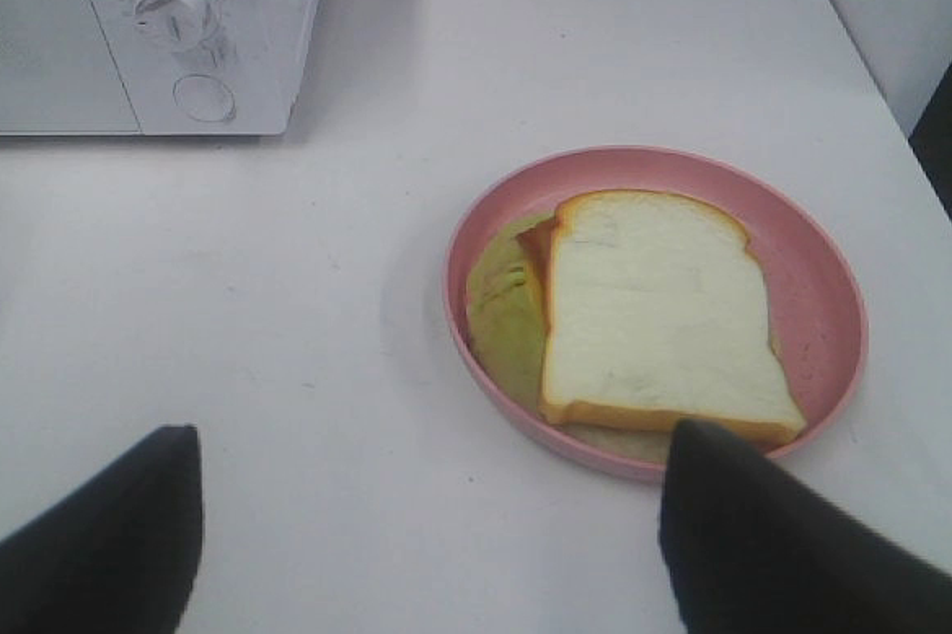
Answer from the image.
> Align with the round pink plate at (824, 261): left or right?
Right.
> If the hand keeps moving straight where it points, how far until the fingertips are level with the round pink plate at (824, 261)?
30.0 cm.
> The sandwich at (654, 318) — how far ahead of the fingertips along the approach axis?
24.0 cm.
> does the gripper need to shift right to line up with the sandwich at (654, 318)
Yes.
